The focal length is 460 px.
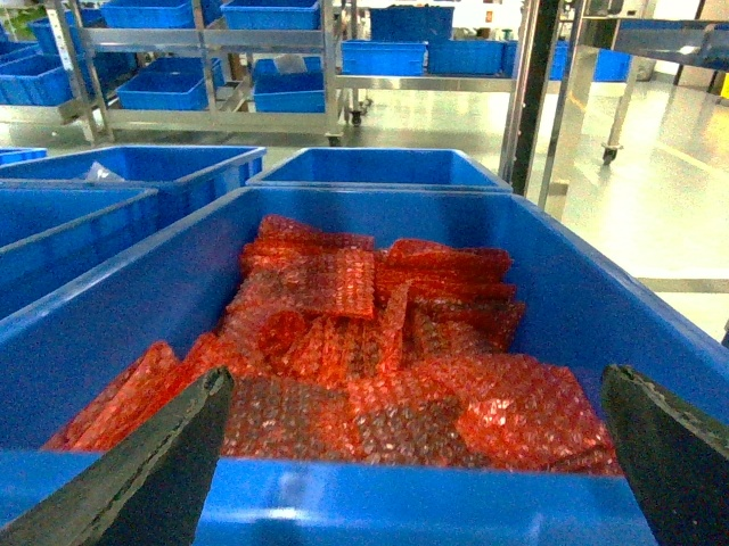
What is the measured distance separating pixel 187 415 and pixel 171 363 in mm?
250

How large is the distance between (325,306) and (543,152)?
0.61m

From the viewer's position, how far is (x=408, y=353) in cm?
40.3

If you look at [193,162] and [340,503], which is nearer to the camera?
[340,503]

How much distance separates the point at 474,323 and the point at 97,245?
1.269ft

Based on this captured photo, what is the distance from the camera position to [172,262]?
0.37 meters

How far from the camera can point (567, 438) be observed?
246 millimetres

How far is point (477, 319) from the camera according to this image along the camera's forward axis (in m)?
0.47

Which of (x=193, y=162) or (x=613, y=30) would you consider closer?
(x=613, y=30)

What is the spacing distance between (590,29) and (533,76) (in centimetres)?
10.5

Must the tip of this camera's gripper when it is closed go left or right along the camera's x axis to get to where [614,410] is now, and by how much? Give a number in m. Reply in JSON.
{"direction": "right", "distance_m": 0.043}

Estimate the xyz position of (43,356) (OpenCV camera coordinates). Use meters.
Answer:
(-0.167, 0.037, 0.233)

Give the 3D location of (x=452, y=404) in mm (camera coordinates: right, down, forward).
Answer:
(51, 76, 287)

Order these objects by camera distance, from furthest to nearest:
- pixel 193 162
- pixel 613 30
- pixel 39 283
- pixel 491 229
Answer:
pixel 193 162 → pixel 613 30 → pixel 491 229 → pixel 39 283

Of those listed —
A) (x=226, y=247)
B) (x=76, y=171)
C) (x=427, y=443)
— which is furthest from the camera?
(x=76, y=171)

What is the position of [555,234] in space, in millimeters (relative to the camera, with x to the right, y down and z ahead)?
(160, -42, 398)

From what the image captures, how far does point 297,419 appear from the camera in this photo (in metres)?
0.27

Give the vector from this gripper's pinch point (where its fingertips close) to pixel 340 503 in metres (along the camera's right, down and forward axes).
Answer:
(-0.018, 0.039, 0.028)

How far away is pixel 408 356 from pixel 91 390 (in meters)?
0.23

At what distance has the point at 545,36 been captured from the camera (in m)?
0.74

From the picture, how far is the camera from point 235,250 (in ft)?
1.64

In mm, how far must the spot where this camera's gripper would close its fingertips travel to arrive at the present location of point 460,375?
205

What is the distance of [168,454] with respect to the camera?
0.244 feet

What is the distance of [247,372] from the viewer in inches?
11.98

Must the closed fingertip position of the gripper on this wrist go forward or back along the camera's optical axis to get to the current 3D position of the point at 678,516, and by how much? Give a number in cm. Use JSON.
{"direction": "back", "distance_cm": 2.1}

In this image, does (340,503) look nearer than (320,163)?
Yes

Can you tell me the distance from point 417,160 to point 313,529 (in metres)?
0.95
